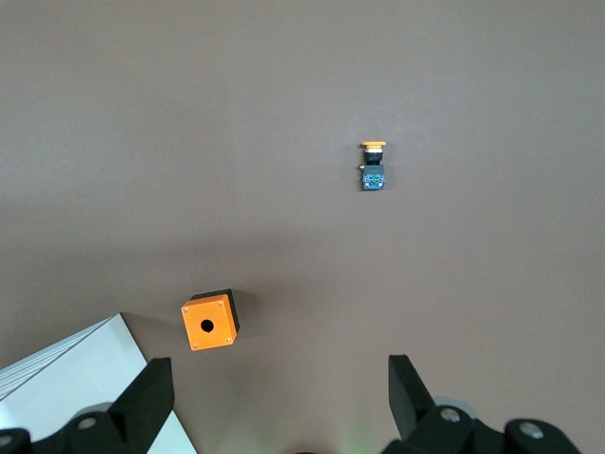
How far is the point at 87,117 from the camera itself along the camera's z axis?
62.3cm

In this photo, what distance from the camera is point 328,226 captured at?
0.637m

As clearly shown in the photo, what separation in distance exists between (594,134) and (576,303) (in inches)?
11.47

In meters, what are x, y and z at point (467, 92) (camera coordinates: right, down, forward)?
(0.271, -0.220, 0.600)

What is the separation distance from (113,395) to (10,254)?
0.329 m

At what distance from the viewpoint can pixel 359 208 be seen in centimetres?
63.1

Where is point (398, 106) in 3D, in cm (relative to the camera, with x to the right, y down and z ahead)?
(15.8, -19.9, 60.6)

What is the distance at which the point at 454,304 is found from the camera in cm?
65.0

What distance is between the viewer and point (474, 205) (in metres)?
0.625

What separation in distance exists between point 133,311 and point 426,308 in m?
0.529

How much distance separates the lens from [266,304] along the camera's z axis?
2.162ft

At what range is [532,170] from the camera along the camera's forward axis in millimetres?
614

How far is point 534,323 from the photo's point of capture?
2.136 ft

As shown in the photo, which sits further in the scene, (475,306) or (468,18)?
(475,306)

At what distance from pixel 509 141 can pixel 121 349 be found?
0.743 meters

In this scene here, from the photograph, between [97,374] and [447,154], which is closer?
[97,374]

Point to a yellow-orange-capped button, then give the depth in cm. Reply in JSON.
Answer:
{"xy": [373, 166], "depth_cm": 59.4}

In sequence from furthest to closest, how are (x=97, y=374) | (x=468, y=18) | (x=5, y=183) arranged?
(x=5, y=183), (x=468, y=18), (x=97, y=374)
